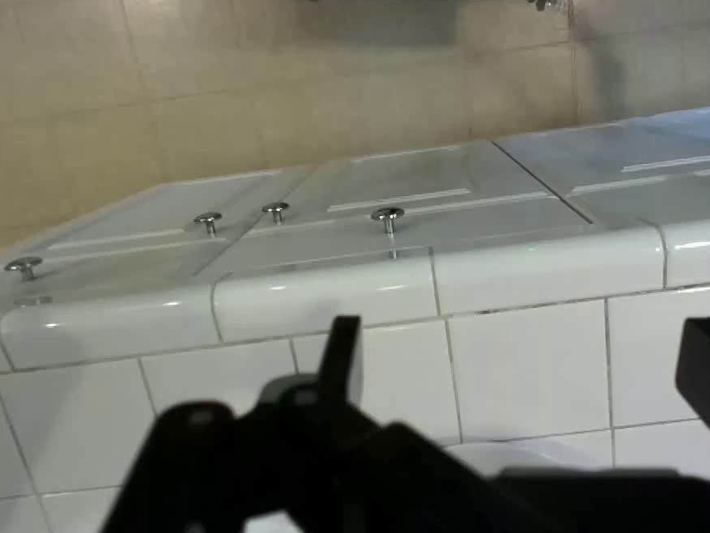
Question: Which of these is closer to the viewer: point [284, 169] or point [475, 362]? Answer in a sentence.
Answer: Between point [284, 169] and point [475, 362], the lens is nearest to point [475, 362].

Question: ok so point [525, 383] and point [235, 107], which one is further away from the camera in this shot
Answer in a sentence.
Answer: Of point [525, 383] and point [235, 107], the one sitting further away is point [235, 107].

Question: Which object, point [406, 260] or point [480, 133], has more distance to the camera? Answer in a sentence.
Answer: Given point [406, 260] and point [480, 133], the farther one from the lens is point [480, 133].

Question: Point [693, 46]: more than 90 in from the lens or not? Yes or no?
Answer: no

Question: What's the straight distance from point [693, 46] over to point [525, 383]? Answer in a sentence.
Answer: Measured point to point, point [693, 46] and point [525, 383] are 37.7 in apart.

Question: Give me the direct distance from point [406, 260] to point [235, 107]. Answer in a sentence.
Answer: Between point [406, 260] and point [235, 107], the distance is 34.6 in.

